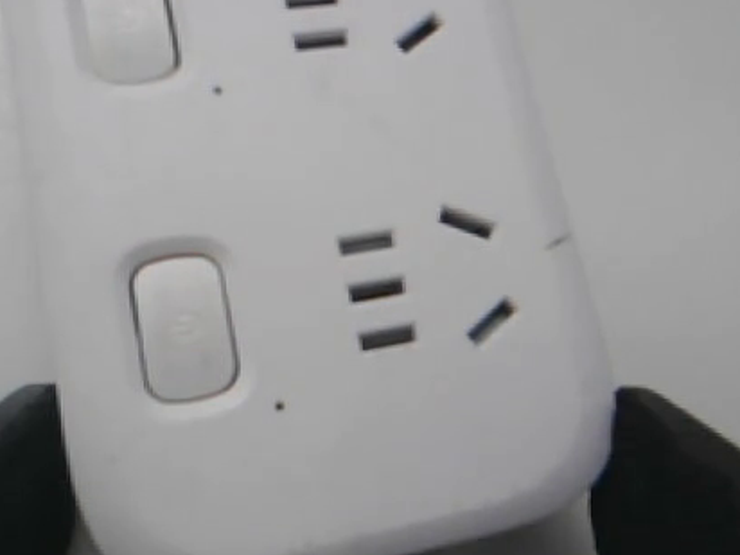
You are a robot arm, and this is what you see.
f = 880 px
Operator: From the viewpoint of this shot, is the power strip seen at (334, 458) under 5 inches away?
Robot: Yes.
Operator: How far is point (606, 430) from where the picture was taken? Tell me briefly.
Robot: 4.1 inches, roughly.
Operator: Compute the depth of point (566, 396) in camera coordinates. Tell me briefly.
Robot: The depth is 4.0 inches.
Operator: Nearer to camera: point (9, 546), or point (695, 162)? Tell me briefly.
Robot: Looks like point (9, 546).
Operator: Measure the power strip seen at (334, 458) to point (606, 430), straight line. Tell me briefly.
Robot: The distance is about 1.3 inches.
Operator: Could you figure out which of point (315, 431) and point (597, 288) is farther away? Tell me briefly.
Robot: Point (597, 288), it's more distant.
